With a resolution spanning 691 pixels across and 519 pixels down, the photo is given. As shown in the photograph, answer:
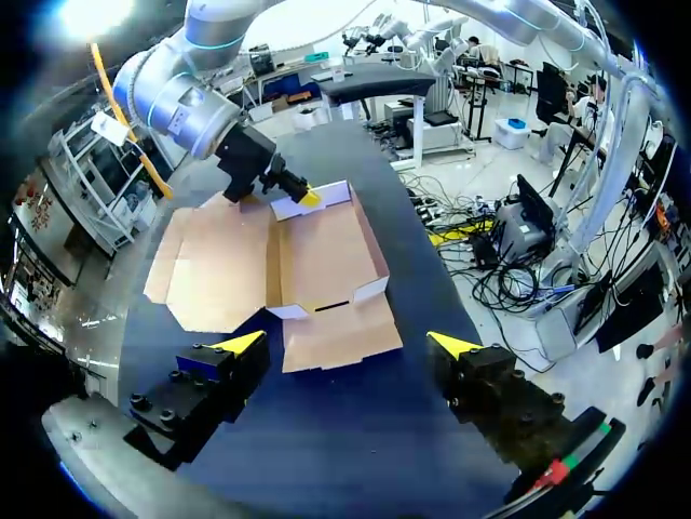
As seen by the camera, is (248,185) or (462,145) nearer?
(248,185)

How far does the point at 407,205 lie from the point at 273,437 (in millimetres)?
405

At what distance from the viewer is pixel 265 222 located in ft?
1.13

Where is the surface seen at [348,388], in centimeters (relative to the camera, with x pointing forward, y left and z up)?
(22.9, -0.1, -15.5)

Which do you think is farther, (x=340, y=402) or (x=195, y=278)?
(x=195, y=278)

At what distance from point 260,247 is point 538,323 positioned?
3.735ft

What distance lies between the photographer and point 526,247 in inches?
33.18

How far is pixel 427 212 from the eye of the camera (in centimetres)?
133.1

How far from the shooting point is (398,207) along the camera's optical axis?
38.3cm

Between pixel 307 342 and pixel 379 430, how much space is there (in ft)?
0.45

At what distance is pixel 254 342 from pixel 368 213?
0.32 m

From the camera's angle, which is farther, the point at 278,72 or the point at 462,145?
the point at 278,72

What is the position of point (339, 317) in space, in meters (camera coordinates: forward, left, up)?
(0.276, 0.010, -0.079)

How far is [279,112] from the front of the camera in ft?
11.12

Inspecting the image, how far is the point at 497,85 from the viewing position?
340.4cm

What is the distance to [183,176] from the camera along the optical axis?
105.28 inches

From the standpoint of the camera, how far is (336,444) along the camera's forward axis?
0.619 ft
